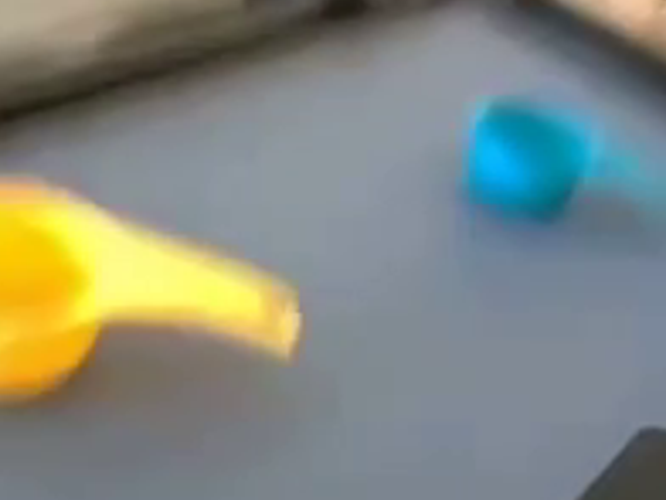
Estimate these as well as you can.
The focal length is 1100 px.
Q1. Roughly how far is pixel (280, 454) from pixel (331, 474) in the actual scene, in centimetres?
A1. The distance is about 2.0 centimetres.

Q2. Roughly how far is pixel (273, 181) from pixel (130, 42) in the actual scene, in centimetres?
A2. The distance is about 11.1 centimetres.

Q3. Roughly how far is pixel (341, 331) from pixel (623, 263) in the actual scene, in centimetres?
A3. The distance is about 17.9 centimetres.

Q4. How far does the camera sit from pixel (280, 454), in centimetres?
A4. Around 41.2 centimetres.

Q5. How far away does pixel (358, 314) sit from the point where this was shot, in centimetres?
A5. Somewhere near 48.7 centimetres.

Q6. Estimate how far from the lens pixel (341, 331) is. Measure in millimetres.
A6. I'd say 476 millimetres.

